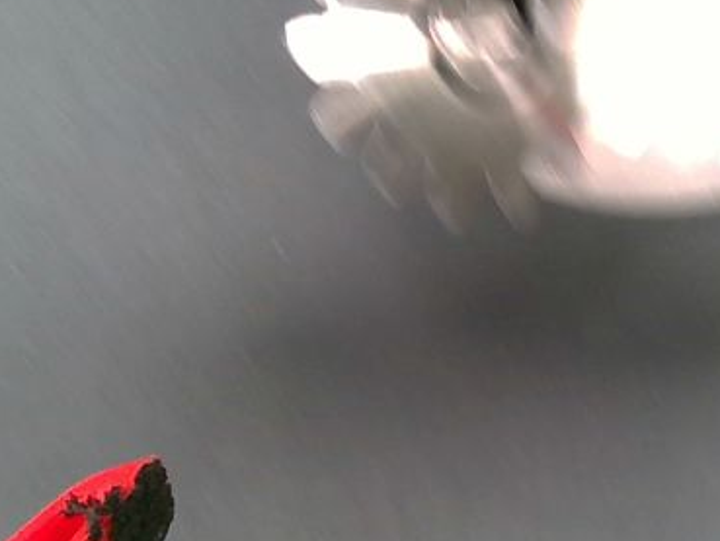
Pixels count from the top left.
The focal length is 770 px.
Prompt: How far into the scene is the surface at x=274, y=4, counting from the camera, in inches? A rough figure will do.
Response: 5 inches

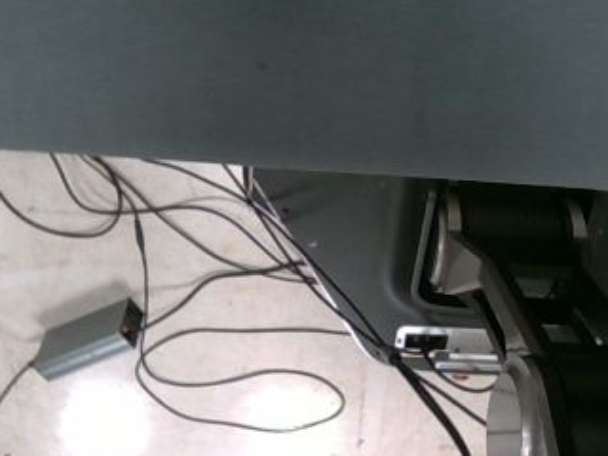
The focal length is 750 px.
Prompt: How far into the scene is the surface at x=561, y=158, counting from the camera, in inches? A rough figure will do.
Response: 8 inches

